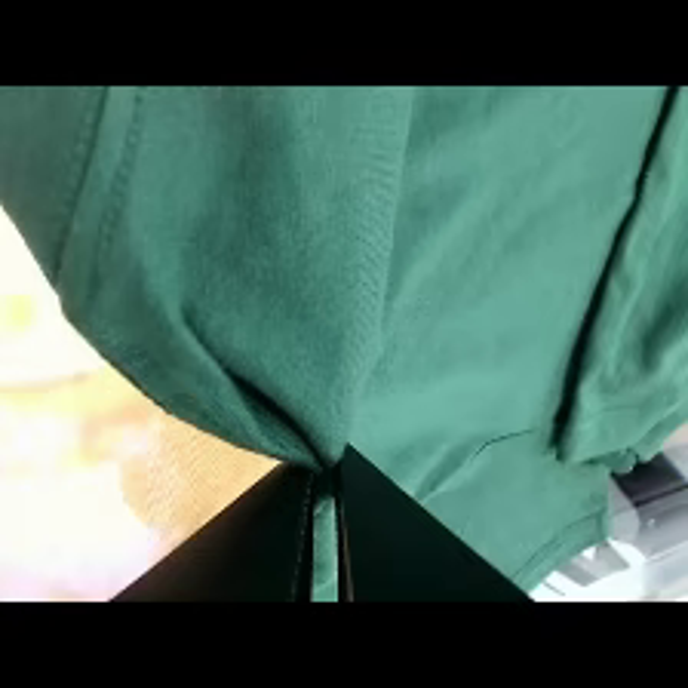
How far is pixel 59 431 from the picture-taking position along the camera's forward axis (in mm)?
241

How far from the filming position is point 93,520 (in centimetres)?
26.8

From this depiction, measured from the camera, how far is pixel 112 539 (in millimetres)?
276

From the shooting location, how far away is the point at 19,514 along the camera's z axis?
0.252m

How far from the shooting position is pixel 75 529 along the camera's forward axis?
266mm

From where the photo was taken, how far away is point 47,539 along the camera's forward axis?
263 millimetres

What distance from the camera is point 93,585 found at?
283 mm
